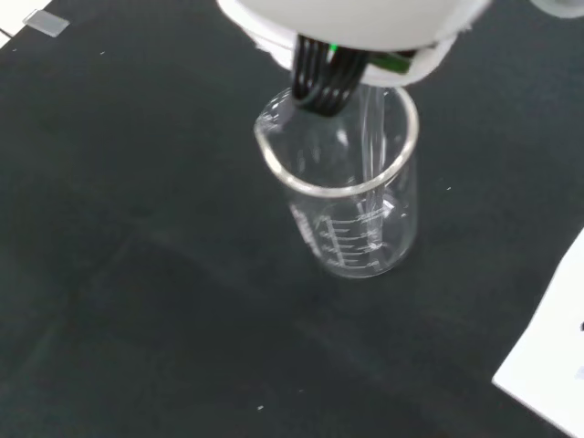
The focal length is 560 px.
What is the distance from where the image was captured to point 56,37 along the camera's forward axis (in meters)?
0.476

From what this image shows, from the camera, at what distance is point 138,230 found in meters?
0.359

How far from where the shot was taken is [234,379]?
0.978 ft

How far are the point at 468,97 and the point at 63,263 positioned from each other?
280 mm

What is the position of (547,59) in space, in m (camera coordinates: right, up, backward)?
(0.163, 0.103, -0.361)

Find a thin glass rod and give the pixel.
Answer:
[372,161]

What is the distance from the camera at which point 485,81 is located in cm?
36.3

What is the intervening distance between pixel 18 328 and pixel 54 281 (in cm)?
3.4

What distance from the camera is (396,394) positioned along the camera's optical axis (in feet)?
0.913

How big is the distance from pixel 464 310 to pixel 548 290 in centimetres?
4.4

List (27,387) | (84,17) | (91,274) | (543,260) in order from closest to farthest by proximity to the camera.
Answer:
(543,260) → (27,387) → (91,274) → (84,17)

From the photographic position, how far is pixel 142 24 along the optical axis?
0.461 m

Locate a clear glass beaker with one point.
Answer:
(350,215)

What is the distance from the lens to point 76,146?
1.337 feet

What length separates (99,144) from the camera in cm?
40.4

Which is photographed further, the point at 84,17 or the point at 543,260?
the point at 84,17

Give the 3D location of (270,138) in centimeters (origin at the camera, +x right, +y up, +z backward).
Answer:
(-1.1, 3.8, -25.7)

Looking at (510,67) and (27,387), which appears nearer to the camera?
(27,387)

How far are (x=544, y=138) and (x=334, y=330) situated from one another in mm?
170
